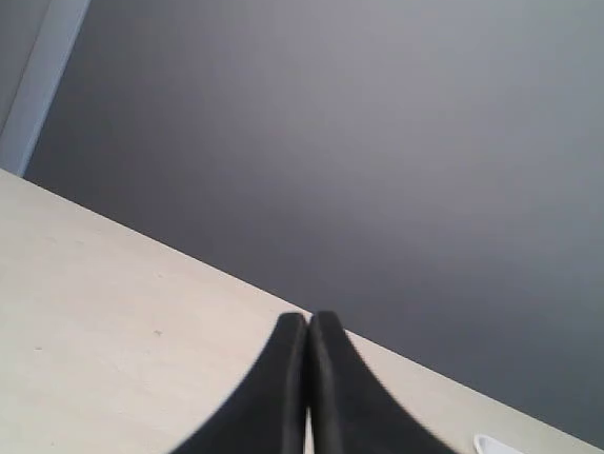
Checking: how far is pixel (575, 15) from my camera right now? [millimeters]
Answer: Around 671 mm
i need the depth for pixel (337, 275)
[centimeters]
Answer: Around 79 cm
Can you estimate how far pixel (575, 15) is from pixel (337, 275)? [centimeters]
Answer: Around 47 cm
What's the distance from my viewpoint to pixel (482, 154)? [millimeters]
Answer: Around 732 mm
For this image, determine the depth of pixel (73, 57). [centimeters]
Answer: Around 63 cm
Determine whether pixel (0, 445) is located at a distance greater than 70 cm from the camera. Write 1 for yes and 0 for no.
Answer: 0
